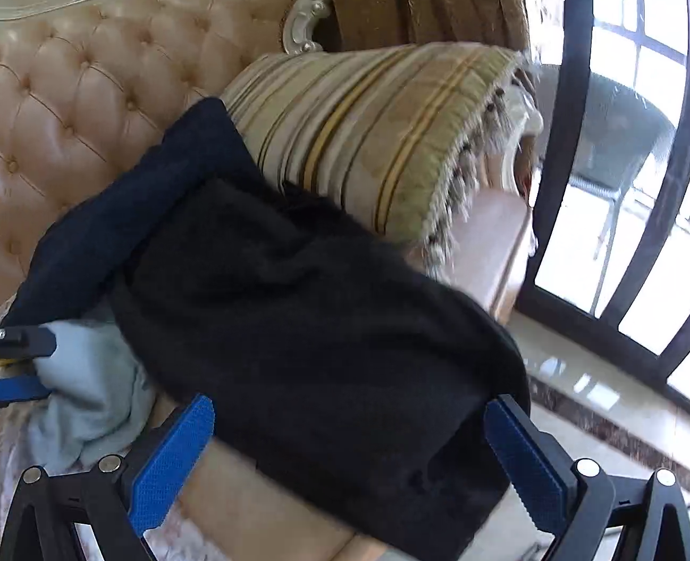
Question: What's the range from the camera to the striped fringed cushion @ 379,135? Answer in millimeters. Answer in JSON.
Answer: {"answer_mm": 282}

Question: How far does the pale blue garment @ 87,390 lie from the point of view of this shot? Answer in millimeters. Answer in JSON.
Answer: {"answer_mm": 167}

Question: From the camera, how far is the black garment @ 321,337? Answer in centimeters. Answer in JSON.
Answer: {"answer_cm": 19.8}

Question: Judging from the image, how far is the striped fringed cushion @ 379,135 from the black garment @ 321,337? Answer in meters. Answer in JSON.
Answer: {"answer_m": 0.196}

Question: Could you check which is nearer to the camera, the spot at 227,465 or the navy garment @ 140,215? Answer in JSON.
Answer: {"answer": "spot at 227,465"}

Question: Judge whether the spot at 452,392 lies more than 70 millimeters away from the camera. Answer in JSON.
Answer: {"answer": true}

